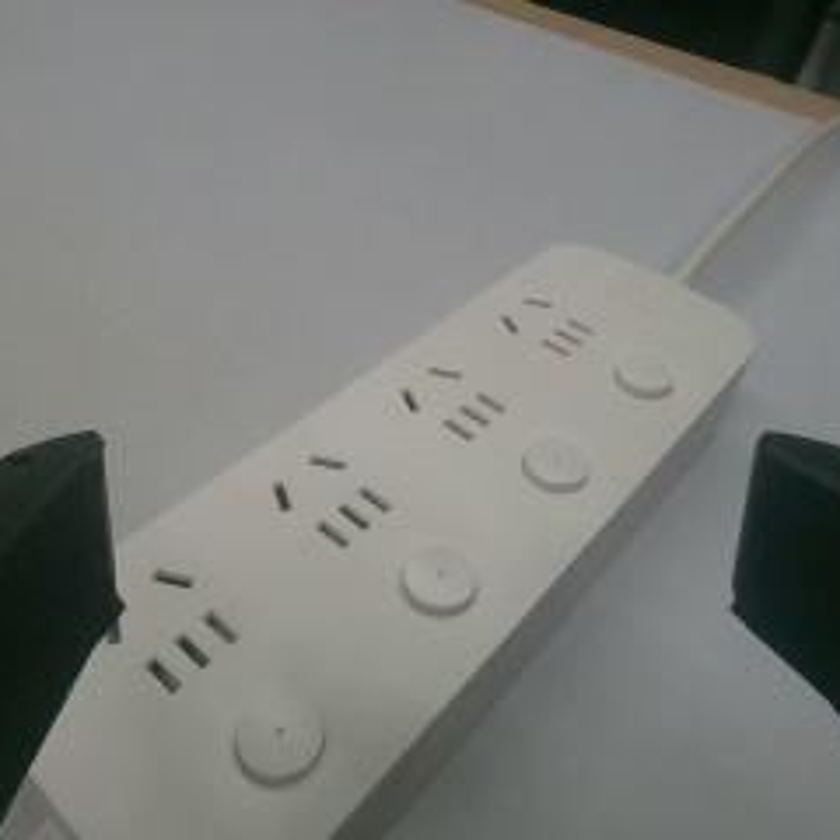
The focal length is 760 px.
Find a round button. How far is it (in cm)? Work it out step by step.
Position in the image: (439, 579)
Edge pixels: (404, 581), (477, 581)
Span in pixels = 477 - 404 = 73 px
Physical span ≈ 1.4 cm
Depth = focal length · physical span / span in pixels = 760 · 1.4 / 73 = 14.6 cm
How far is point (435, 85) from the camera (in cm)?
39.1
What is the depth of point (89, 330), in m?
0.242
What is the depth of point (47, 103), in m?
0.353
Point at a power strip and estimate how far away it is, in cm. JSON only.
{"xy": [351, 586], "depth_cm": 14.6}
